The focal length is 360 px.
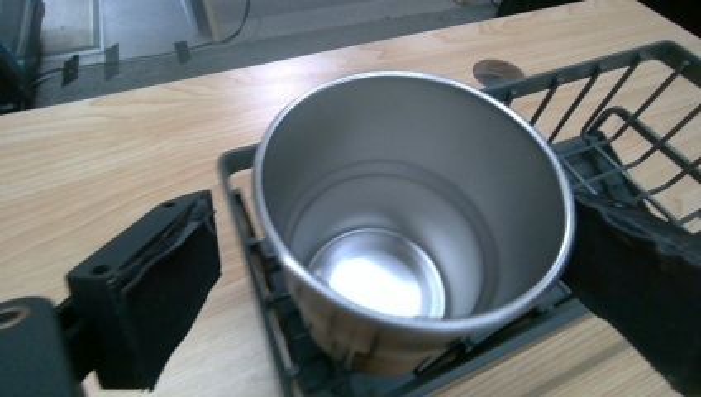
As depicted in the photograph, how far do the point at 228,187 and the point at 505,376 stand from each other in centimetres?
16.5

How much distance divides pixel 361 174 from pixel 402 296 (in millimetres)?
46

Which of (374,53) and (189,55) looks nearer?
(374,53)

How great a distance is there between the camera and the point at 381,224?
0.135 meters

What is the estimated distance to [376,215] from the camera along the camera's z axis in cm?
13.4

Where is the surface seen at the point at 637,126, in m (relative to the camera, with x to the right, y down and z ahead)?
(0.164, -0.041, 0.204)

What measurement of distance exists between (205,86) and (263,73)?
0.163 ft

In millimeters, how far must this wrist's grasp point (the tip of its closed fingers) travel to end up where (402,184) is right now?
26

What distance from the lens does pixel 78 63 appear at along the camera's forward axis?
4.433ft

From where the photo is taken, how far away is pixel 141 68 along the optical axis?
1.355 metres

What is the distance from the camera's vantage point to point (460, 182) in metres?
0.124

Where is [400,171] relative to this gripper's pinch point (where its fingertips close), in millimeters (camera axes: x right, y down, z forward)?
(9, -18, 19)

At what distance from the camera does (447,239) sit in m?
0.127

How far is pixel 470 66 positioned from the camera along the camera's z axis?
1.093 feet

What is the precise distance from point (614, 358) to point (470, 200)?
0.147 m

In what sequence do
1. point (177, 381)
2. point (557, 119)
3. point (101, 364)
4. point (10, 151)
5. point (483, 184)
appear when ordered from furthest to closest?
1. point (557, 119)
2. point (10, 151)
3. point (177, 381)
4. point (483, 184)
5. point (101, 364)

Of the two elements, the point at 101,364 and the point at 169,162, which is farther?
the point at 169,162

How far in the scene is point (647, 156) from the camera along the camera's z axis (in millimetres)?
202

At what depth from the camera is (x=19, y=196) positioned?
23.1 centimetres

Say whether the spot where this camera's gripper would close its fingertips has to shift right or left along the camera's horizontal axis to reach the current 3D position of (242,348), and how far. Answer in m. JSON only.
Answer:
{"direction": "left", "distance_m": 0.066}

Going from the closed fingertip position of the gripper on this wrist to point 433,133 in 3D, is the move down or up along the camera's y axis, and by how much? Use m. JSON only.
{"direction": "up", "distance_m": 0.029}

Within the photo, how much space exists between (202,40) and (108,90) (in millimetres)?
416

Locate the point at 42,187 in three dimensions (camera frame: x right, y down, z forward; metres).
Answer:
(-0.204, -0.007, 0.235)

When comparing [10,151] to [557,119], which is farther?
[557,119]

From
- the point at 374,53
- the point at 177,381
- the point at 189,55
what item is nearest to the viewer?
the point at 177,381

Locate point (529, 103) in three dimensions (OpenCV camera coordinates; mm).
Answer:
(154, -82, 307)

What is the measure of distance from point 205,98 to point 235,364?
20.8cm
